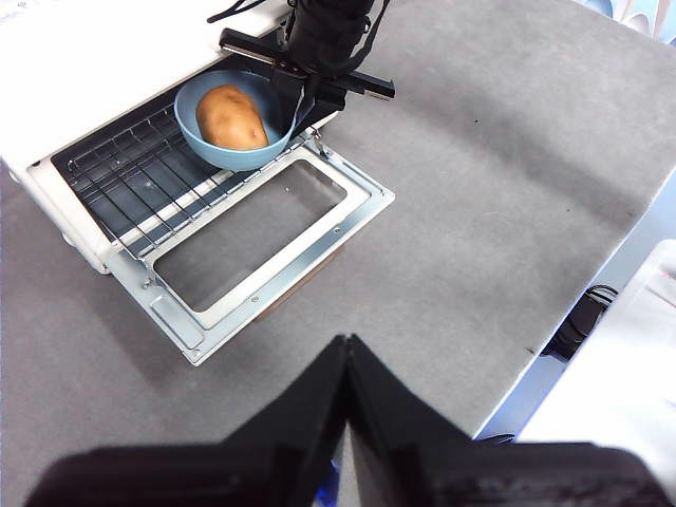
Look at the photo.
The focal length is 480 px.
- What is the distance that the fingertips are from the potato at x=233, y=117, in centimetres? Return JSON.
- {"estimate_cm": 43.1}
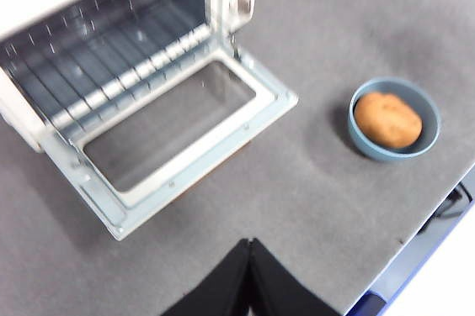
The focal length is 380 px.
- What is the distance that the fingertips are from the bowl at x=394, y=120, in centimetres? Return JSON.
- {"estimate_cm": 43.8}
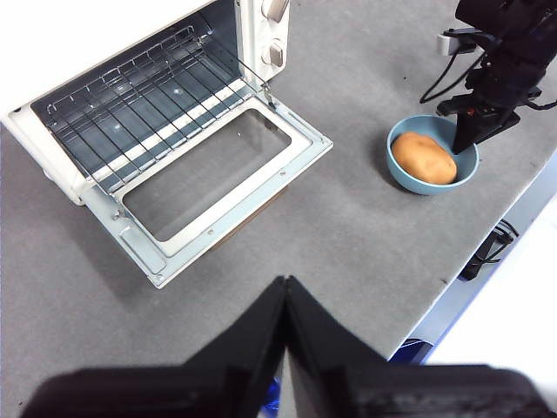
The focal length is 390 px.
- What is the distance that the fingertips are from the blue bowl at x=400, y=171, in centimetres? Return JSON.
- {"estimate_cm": 43.0}
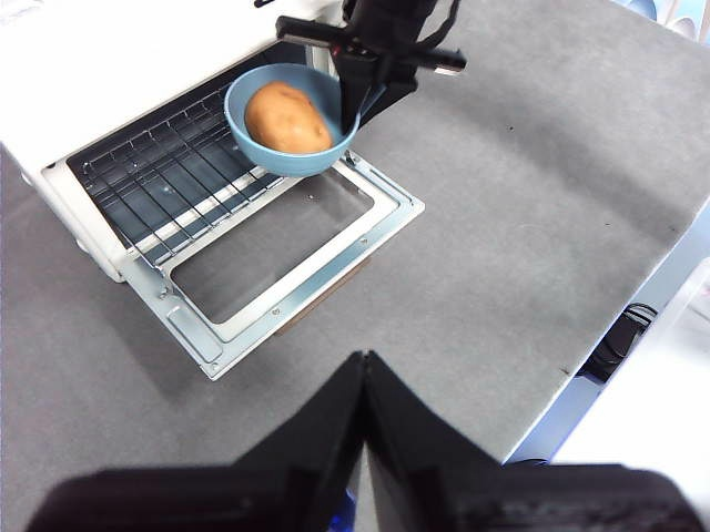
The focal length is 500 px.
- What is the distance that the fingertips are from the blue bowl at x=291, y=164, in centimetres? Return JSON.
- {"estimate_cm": 38.3}
